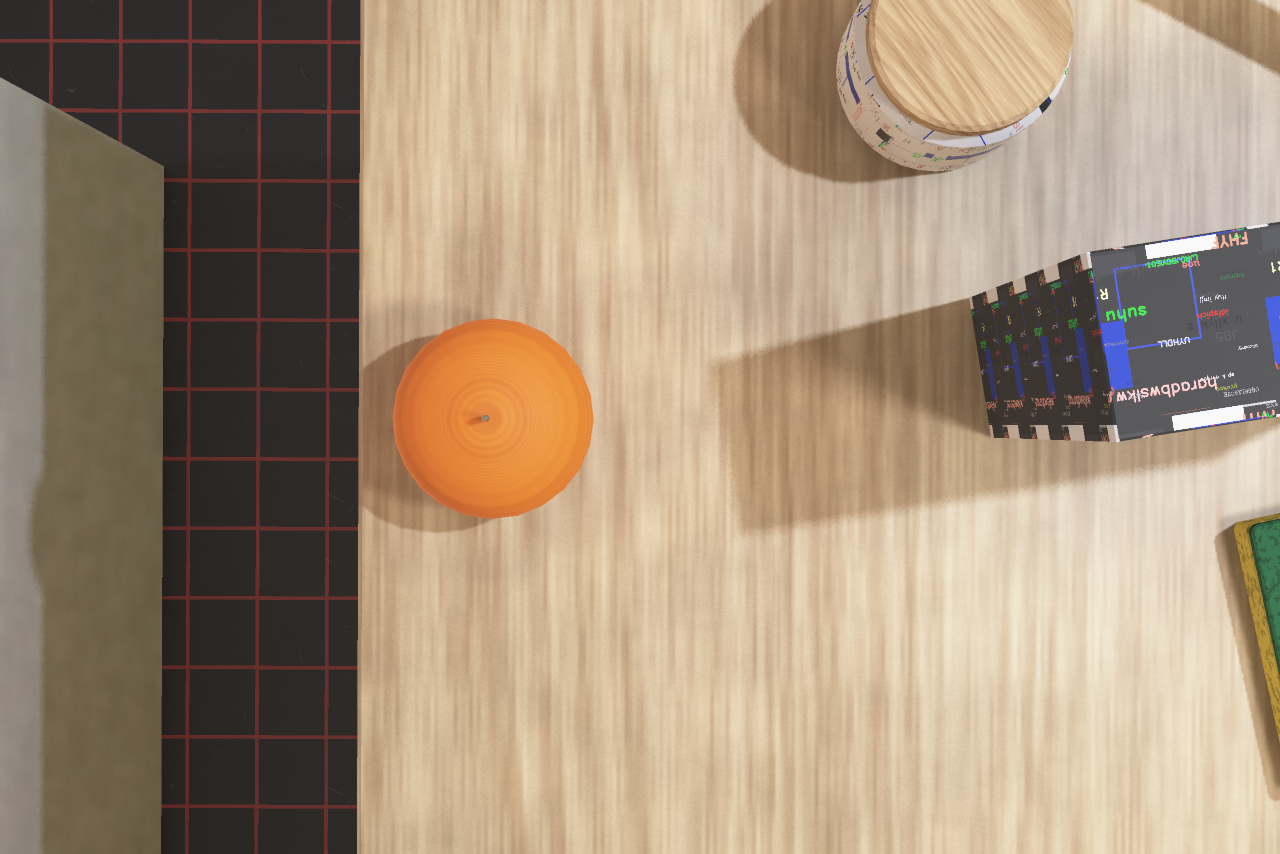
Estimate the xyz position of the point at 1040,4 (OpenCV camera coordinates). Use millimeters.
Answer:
(152, -160, 740)

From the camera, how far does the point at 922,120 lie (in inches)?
29.29

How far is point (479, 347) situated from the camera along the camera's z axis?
2.531ft

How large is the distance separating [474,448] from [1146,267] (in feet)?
0.902

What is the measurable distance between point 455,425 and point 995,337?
220 mm

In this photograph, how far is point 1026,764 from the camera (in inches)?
32.98

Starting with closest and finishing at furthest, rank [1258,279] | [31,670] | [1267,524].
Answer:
[1258,279] → [1267,524] → [31,670]

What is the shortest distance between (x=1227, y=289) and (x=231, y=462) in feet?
3.555

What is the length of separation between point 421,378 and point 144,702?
0.830m

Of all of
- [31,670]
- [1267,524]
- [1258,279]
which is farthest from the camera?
[31,670]

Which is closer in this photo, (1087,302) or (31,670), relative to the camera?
(1087,302)

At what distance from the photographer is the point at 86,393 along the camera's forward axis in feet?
4.433

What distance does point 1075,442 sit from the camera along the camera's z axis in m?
0.837

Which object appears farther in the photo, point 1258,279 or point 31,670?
point 31,670

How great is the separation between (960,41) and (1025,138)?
4.29 inches

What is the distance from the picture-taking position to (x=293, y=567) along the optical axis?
1568 millimetres

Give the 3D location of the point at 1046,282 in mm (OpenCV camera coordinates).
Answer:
(142, -50, 681)

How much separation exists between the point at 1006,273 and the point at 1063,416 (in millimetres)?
162

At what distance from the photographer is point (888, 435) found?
2.748 ft

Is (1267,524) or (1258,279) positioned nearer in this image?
(1258,279)

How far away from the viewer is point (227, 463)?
5.144ft

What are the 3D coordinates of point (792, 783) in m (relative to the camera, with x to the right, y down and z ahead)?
(0.065, 0.153, 0.838)

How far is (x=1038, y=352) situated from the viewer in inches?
28.05
